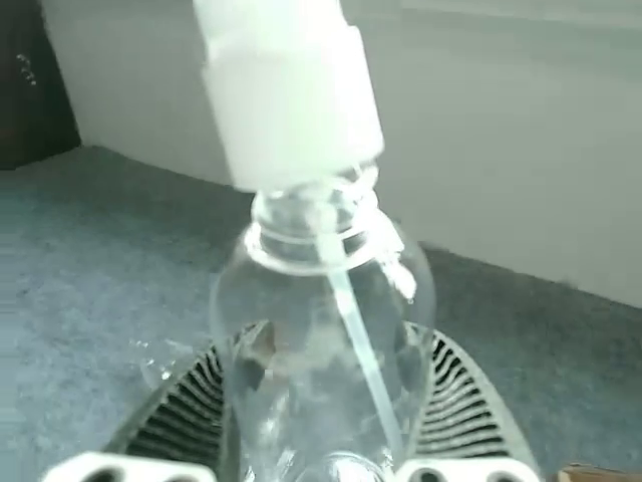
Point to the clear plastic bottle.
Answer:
(321,342)

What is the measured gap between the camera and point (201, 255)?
0.484m

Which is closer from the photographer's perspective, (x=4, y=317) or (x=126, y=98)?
(x=4, y=317)

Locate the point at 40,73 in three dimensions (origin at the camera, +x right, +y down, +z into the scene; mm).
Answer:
(-421, -242, 653)

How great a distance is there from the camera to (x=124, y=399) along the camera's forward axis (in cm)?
32.8

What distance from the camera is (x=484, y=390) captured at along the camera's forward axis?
0.093 m

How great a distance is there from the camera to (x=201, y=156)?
624 millimetres

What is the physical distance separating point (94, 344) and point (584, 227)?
0.437m

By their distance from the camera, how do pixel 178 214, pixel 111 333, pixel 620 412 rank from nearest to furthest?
pixel 620 412
pixel 111 333
pixel 178 214

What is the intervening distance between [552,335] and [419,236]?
0.169m

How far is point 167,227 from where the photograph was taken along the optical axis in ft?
1.738

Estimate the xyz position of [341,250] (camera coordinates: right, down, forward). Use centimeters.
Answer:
(0.2, 0.2, 8.4)

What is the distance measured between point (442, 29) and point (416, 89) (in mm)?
57

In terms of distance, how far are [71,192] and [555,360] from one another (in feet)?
1.956

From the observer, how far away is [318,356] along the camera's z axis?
89 millimetres

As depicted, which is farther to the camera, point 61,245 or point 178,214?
point 178,214

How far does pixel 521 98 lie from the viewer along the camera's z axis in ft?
1.275

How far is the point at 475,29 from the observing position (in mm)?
378
